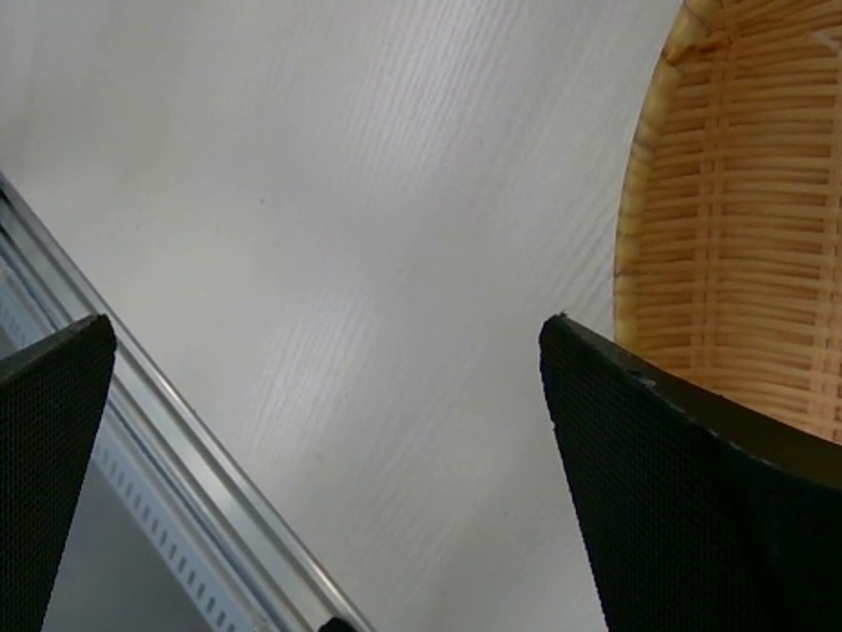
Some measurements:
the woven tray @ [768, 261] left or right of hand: right
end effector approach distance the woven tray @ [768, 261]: 43 millimeters
